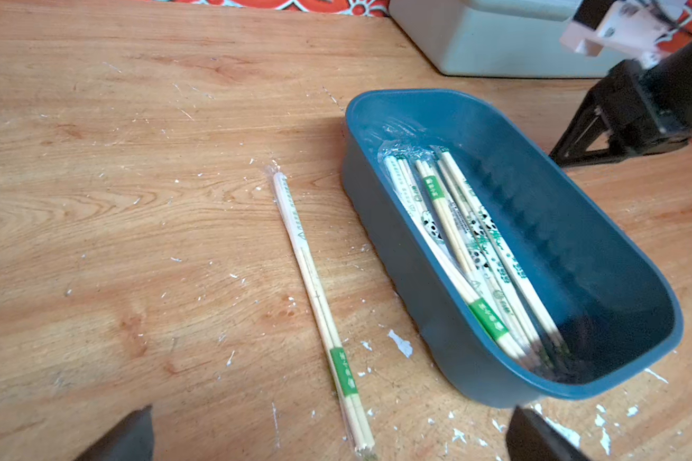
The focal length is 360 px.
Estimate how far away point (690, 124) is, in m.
0.279
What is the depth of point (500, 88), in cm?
50.9
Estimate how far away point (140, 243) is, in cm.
24.3
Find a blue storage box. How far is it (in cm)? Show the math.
Position in the image: (608, 297)
Endpoints: (423, 90), (593, 396)
Size in pixels = sqrt((593 - 423)^2 + (396 - 90)^2) = 350 px
Real size ≈ 25.0 cm
Depth = focal length * real size / size in pixels = 360 * 25.0 / 350 = 25.7 cm
